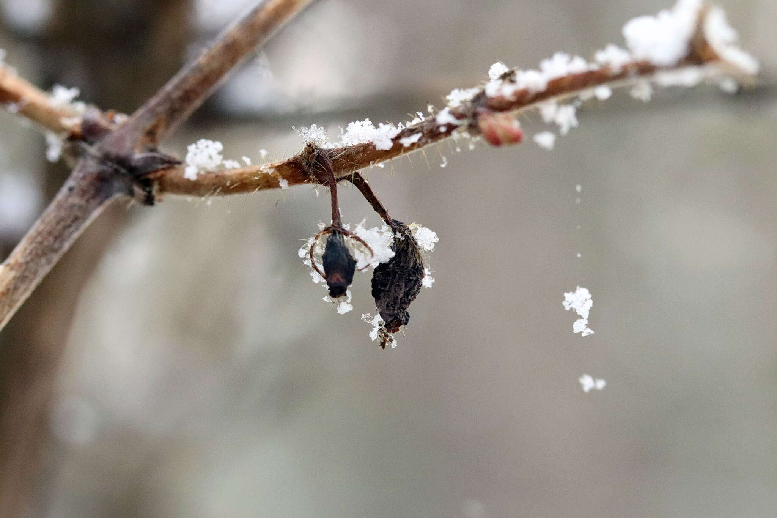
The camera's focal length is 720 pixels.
Q: Ignore everything else; how wide is the branch at [427, 137]?
A: 0.2 centimeters.
Q: In the real world, how long is the dried berry at [398, 280]?
A: 1.1 centimeters.
Q: Please work out how wide the dried berry at [398, 280] is.
A: 0.4 centimeters.
